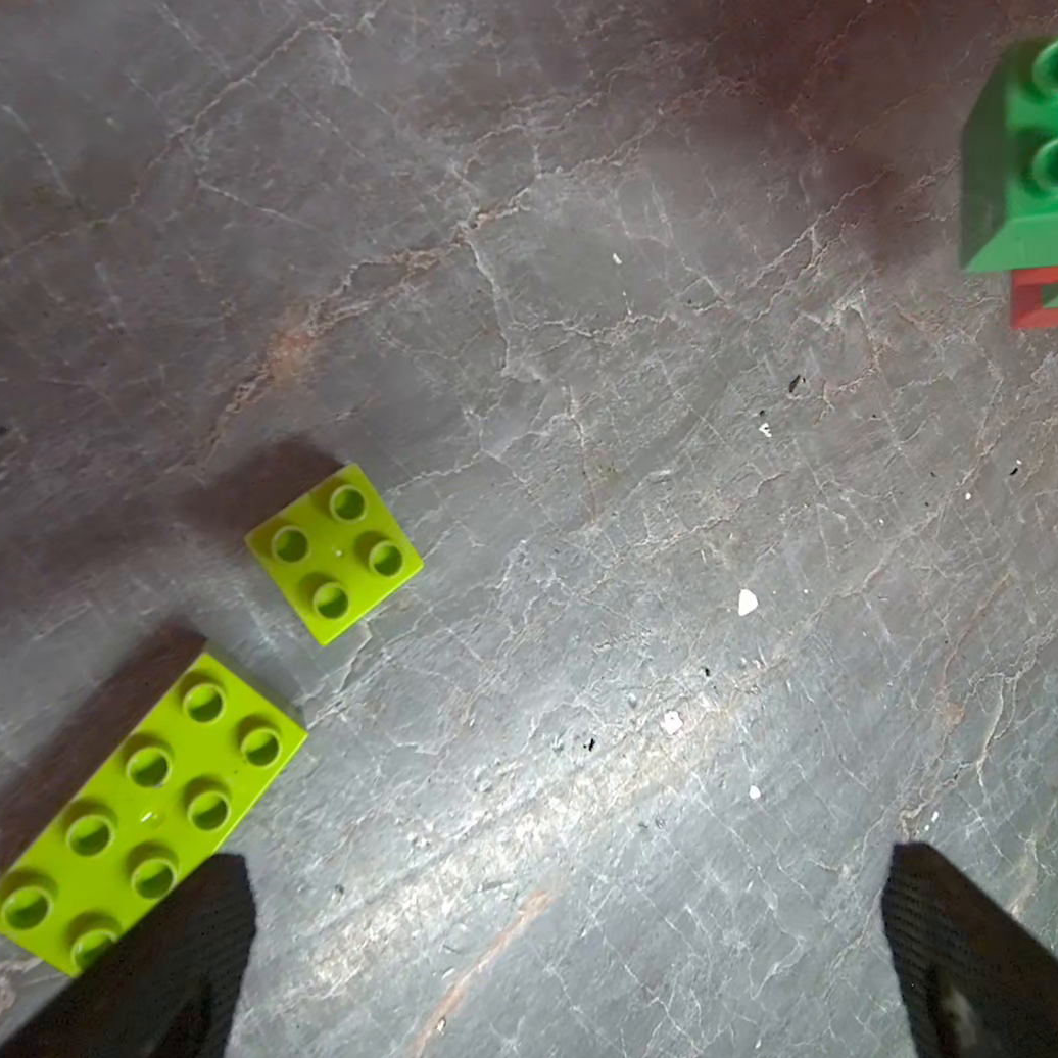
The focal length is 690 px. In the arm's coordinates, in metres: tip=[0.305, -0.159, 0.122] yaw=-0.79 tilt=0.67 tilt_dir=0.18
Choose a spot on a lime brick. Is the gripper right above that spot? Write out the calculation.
Lime brick: pixel (212, 742)
Where the gripper would land: (408, 709)
Error right in the image ≈ -0.049 m
Error up in the image ≈ 0.000 m
Image right, in the arm's axes = (cos(yaw), sin(yaw)) = (cos(-0.79), sin(-0.79)) = (0.704, -0.710)
Image up, in the arm's axes = (-sin(yaw), cos(yaw)) = (0.710, 0.704)
Move = error right * image right + error up * image up = -0.049 * (0.704, -0.710) + 0.000 * (0.710, 0.704) = (-0.034, 0.035) m
Target = tip + move = (0.305, -0.159) + (-0.034, 0.035) = (0.271, -0.124) m
Distance to move = sqrt((-0.034)^2 + 0.035^2) = 0.049 m
Lined up (within 0.02 m)? 0.049 >= 0.02, so no
